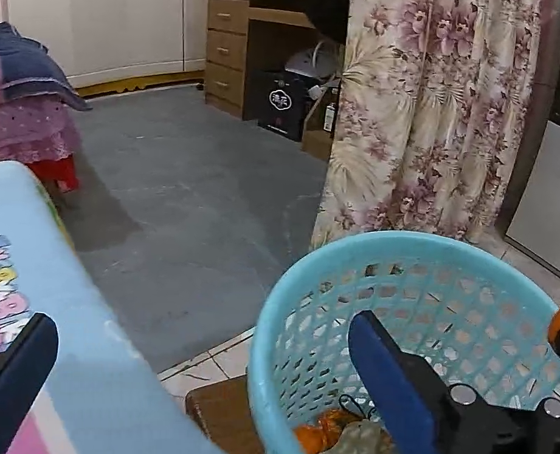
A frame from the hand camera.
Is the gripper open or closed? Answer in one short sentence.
The gripper is open.
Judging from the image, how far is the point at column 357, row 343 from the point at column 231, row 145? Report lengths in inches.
64.3 inches.
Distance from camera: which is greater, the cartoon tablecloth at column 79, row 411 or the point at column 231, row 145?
The point at column 231, row 145.
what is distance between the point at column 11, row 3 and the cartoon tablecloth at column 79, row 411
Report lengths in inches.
92.0 inches.
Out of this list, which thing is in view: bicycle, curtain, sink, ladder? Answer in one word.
Curtain
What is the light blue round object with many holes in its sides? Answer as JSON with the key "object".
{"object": "basket"}
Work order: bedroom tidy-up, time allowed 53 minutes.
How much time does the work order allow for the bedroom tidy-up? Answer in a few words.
53 minutes
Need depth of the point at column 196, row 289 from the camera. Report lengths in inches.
36.2 inches.
